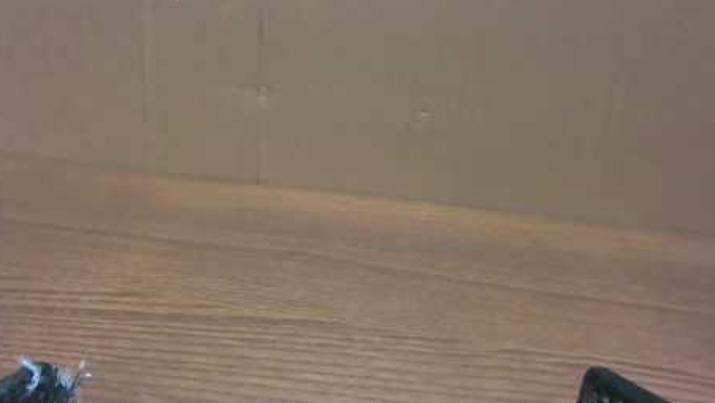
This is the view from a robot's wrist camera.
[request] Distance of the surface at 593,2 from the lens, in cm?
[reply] about 54.5 centimeters
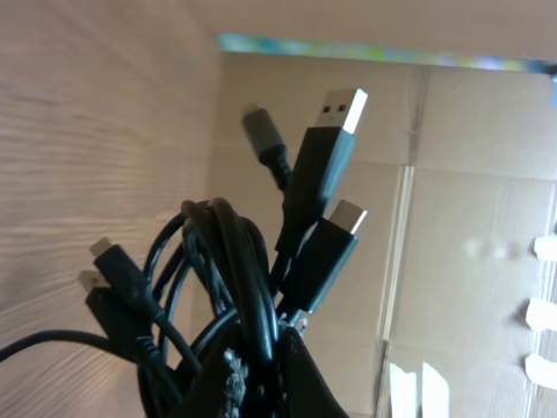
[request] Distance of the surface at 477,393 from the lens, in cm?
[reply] about 79.4 centimeters
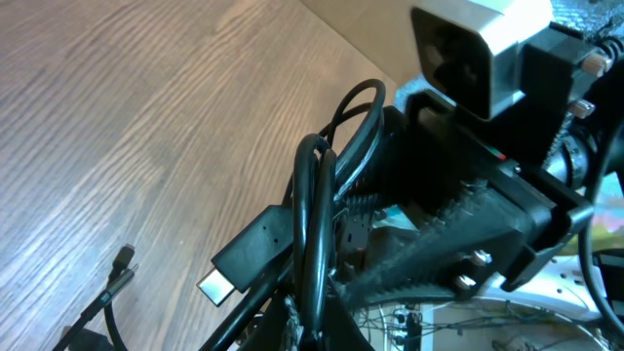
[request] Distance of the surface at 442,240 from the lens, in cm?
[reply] about 12.3 centimeters
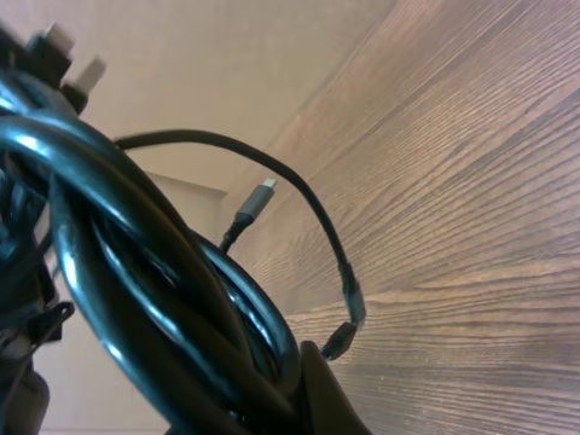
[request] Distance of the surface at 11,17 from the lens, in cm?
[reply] about 58.0 centimeters
